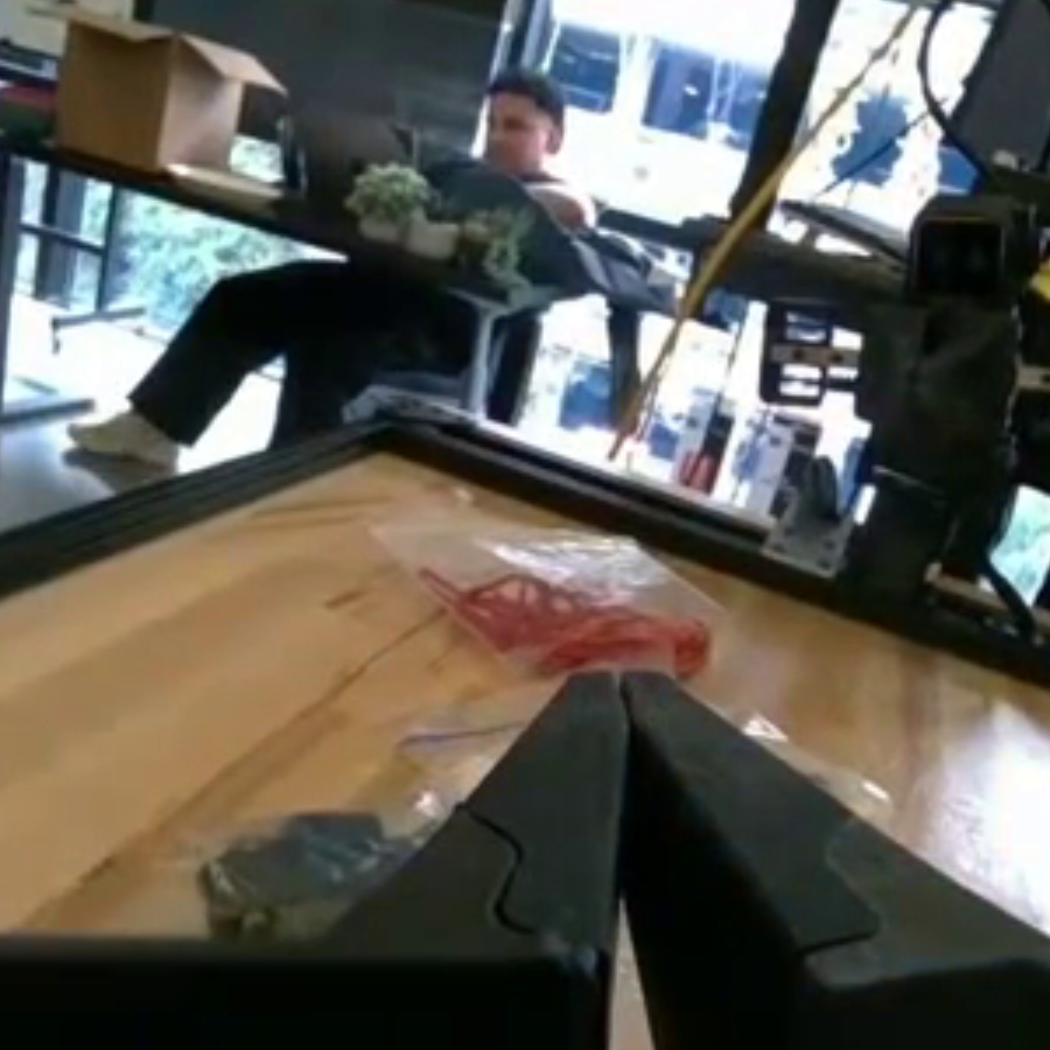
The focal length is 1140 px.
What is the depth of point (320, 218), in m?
2.27
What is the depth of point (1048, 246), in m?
0.59
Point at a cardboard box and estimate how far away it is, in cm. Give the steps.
Pixel: (152, 82)
Endpoints: (143, 169), (175, 33)
Apparent size = sqrt((175 - 143)^2 + (169 - 33)^2) = 140 px
True size: about 27.4 cm
Depth = focal length * true size / apparent size = 1140 * 27.4 / 140 = 223.1 cm
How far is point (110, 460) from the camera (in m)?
3.17
